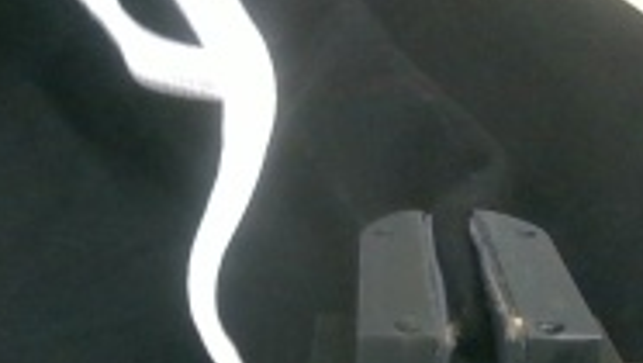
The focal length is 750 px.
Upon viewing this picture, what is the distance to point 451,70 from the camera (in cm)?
21.7

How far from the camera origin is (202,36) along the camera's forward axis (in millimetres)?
193

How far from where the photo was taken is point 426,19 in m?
0.228

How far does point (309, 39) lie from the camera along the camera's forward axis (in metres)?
0.197

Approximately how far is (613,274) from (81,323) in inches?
4.93

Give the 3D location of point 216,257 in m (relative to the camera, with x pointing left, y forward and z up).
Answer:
(0.024, 0.180, -0.018)

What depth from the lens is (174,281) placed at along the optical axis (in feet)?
0.596

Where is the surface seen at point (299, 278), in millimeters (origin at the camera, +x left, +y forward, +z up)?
(5, 171, -22)

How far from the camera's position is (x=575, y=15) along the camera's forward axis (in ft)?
0.733

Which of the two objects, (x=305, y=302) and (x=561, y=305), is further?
(x=305, y=302)

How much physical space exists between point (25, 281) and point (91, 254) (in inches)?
0.63

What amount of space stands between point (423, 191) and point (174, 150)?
0.068m

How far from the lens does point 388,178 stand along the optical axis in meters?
0.173

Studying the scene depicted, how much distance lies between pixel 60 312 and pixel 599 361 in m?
0.136

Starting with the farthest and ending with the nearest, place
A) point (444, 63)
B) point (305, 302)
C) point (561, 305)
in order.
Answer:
point (444, 63) > point (305, 302) > point (561, 305)

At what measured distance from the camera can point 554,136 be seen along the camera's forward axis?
20.0 centimetres

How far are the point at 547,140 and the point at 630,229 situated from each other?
0.111 ft

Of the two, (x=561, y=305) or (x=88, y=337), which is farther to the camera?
(x=88, y=337)

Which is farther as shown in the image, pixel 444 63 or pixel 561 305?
pixel 444 63

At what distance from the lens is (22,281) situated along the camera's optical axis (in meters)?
0.182

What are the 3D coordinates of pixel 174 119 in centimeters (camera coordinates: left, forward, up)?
(3.7, 19.9, 1.6)

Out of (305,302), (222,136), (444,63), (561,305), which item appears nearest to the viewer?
(561,305)

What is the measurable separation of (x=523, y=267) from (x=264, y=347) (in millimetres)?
87
